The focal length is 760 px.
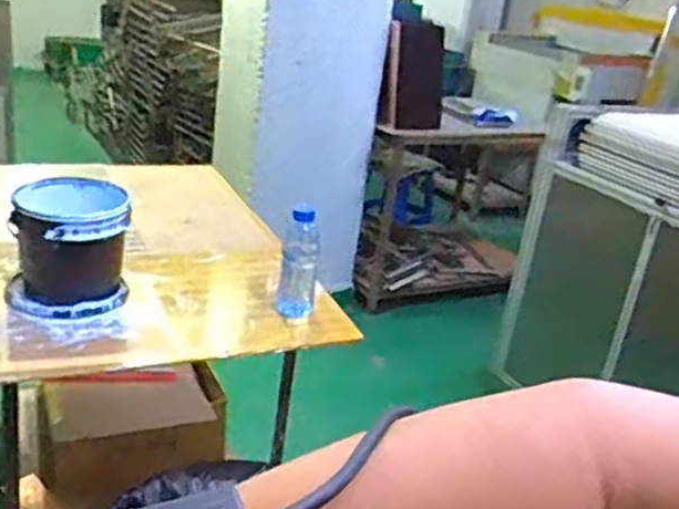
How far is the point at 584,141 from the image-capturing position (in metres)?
2.253

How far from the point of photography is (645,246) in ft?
6.721

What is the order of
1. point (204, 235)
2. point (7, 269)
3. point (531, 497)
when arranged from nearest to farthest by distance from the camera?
point (531, 497) → point (7, 269) → point (204, 235)

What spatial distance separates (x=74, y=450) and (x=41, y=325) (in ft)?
2.422

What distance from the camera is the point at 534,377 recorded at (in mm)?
2460

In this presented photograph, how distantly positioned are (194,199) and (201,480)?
72.2 cm

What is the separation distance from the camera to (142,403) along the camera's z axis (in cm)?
189.8

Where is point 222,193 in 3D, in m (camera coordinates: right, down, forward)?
(-0.290, -0.151, 1.856)

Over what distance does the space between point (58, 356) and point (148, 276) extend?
0.349 meters

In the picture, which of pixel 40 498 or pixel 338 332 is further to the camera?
pixel 40 498

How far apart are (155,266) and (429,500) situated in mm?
1382

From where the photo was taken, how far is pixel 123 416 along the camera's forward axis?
1.871 metres

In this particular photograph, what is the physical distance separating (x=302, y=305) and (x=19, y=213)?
52.4 centimetres

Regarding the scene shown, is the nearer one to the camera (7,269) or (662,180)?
(7,269)

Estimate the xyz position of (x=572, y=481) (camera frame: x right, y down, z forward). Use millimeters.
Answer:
(73, 72, 243)

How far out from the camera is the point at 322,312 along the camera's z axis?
1.440 m

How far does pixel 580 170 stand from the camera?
7.291 feet

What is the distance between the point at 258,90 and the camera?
2.905 metres

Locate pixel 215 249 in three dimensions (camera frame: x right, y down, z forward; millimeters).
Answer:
(-299, -12, 1812)

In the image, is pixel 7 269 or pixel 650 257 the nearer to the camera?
pixel 7 269

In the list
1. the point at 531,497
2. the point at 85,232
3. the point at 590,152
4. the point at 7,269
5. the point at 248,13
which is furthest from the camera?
the point at 248,13

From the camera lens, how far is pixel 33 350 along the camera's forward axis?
1.222m

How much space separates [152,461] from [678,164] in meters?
1.547
